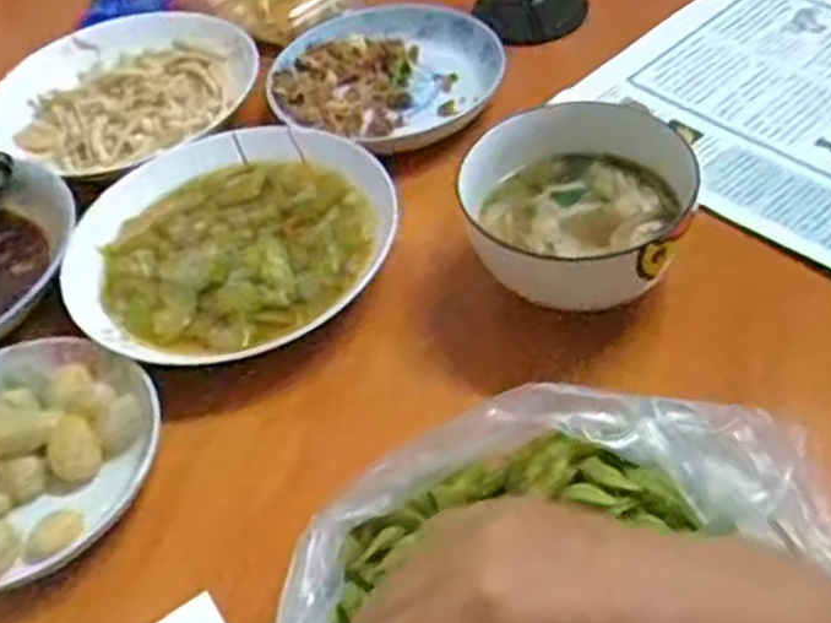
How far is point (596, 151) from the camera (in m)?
0.525
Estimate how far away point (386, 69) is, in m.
0.707
